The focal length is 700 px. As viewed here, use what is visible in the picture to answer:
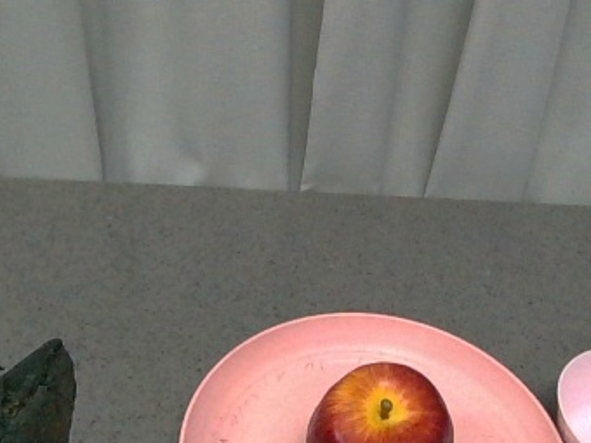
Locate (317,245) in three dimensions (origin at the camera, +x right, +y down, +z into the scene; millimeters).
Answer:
(19, 22, 626)

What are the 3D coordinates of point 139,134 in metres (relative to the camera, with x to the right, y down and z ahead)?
(-0.154, -0.086, 0.687)

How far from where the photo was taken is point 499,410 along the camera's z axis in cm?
45.1

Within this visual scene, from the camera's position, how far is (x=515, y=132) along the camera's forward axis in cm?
66.3

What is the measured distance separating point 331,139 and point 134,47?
201mm

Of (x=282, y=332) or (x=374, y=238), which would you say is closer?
(x=282, y=332)

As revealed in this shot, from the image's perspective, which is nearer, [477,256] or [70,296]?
[70,296]

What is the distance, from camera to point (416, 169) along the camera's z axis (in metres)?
0.70

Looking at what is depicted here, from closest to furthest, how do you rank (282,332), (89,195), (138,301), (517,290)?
1. (282,332)
2. (138,301)
3. (517,290)
4. (89,195)

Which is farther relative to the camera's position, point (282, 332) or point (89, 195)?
point (89, 195)

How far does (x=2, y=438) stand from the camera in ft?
0.25

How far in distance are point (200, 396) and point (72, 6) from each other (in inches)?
14.70

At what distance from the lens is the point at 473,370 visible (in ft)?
1.54

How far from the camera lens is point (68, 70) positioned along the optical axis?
0.64 meters

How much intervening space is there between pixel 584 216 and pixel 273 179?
1.042 feet

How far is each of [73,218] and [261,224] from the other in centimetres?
17.4

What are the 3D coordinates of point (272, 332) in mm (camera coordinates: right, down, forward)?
(-16, 77, 479)

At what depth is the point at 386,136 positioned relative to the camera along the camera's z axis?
2.205ft

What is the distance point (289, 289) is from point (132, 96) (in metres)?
0.25

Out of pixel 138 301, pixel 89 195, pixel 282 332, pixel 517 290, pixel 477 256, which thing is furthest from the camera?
pixel 89 195

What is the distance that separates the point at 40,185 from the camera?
687 millimetres

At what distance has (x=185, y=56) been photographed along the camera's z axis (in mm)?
637

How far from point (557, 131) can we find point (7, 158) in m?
0.54
